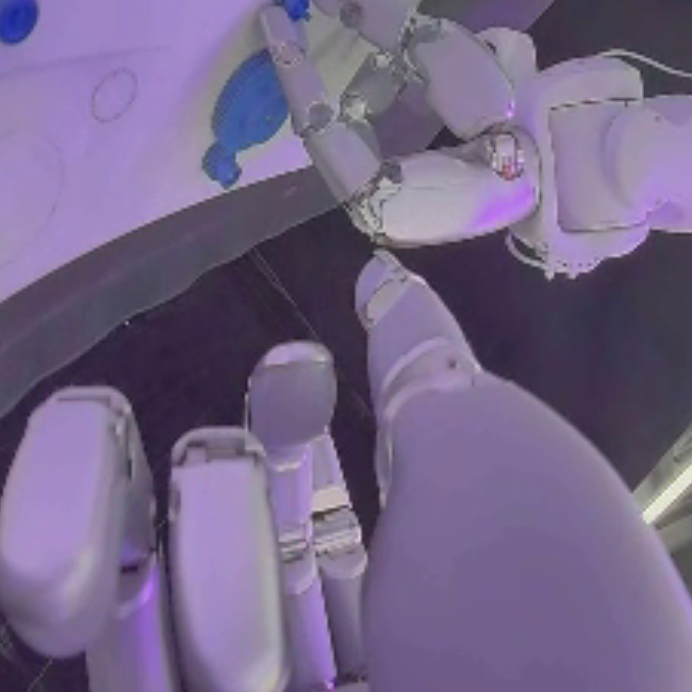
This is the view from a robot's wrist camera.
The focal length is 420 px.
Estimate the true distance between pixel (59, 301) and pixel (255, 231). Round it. about 25 centimetres
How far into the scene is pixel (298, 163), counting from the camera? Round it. about 41 centimetres
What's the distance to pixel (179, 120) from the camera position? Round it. about 22 centimetres
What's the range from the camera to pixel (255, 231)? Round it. about 47 centimetres
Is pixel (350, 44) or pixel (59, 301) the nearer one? pixel (59, 301)
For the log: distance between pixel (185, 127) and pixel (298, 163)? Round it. about 19 centimetres
